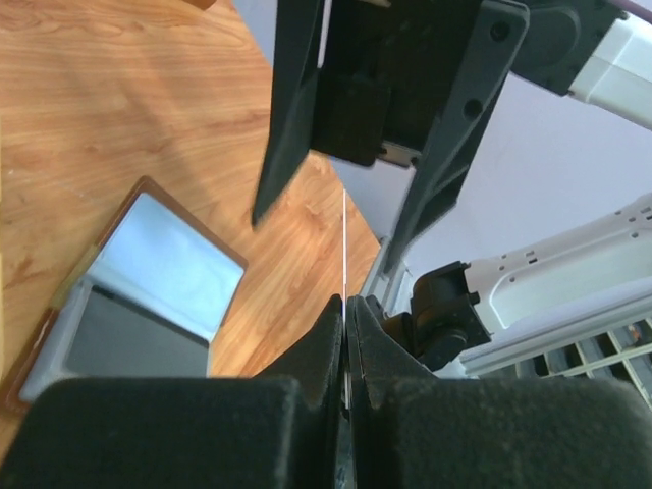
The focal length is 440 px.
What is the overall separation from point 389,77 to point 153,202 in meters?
0.168

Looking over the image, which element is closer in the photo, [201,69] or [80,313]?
[80,313]

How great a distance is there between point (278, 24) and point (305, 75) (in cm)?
2.4

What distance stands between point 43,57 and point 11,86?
44 millimetres

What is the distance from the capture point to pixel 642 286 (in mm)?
680

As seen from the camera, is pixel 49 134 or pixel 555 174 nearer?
pixel 49 134

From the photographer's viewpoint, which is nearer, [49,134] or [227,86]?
[49,134]

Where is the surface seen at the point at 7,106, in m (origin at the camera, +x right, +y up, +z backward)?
(-0.194, 0.084, -0.277)

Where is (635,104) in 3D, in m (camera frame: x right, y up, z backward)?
(0.211, 0.096, -0.286)

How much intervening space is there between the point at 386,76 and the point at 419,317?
0.278 metres

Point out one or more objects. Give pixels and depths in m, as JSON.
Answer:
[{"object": "brown card holder", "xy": [152, 291], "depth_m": 0.279}]

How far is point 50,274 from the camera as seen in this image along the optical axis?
253 mm

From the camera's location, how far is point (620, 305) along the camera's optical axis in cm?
70.3

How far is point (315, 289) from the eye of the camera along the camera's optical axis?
1.599ft

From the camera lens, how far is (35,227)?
0.845 ft

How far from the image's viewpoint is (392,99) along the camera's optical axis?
0.229 m

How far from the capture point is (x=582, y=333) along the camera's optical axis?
0.727m

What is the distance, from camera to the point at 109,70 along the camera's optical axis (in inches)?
14.52
